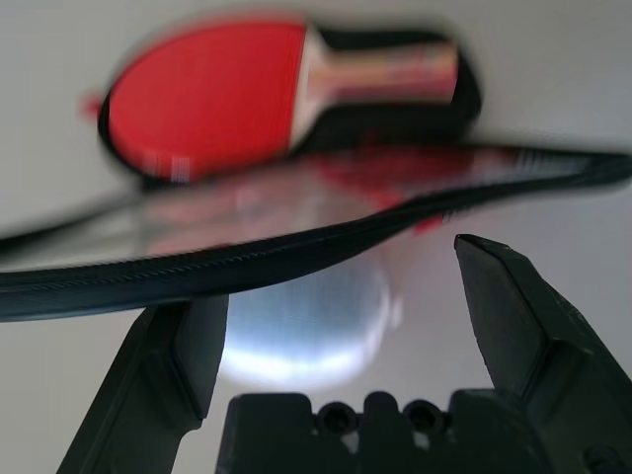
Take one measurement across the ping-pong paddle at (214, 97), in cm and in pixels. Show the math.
Real span ~ 25.8 cm
Edges: (100, 128), (419, 42)
Apparent span = sqrt((419 - 100)**2 + (128 - 42)**2) = 330 px
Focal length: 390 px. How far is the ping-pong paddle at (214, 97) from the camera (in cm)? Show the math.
Depth = focal length * real span / apparent span = 390 * 25.8 / 330 = 30.5 cm
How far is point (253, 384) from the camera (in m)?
0.210
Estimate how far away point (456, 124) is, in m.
0.265
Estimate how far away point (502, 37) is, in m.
0.315
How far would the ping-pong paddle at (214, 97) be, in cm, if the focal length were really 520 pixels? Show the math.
Depth = focal length * real span / apparent span = 520 * 25.8 / 330 = 40.7 cm
